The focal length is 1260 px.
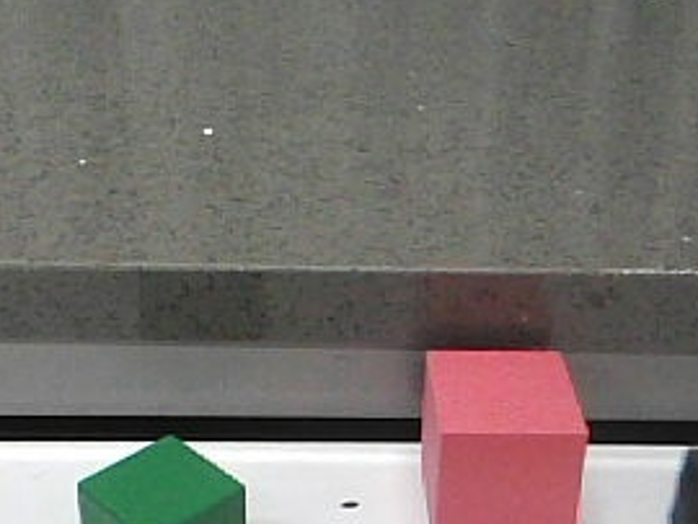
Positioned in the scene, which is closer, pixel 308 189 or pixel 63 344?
pixel 63 344

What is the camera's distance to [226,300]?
0.563 m

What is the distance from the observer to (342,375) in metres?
0.588

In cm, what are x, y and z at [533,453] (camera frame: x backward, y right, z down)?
(-51.7, 7.4, 7.7)

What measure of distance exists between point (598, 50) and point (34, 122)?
0.360m

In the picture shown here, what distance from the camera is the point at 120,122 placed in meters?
0.691

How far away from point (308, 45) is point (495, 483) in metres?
0.379

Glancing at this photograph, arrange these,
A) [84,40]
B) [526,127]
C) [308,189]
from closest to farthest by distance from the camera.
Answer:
[308,189]
[526,127]
[84,40]

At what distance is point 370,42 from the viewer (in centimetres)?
82.1

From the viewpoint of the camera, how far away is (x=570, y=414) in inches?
20.65

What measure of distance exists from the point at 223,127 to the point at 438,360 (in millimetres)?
208

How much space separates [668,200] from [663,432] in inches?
4.38

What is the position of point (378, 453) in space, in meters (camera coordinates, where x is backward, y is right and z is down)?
(-0.598, 0.014, 0.089)

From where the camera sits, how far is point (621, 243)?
0.582 metres

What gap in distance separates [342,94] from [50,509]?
30.4 cm

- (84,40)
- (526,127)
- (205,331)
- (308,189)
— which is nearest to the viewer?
(205,331)

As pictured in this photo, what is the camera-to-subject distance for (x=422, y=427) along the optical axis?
0.567m

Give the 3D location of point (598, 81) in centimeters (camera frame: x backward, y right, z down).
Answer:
(-76.3, 14.9, -10.8)

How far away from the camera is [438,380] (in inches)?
21.37

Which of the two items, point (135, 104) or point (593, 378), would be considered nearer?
point (593, 378)

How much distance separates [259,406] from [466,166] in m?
0.164

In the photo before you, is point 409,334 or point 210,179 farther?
point 210,179

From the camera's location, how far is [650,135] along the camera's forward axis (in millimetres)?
693
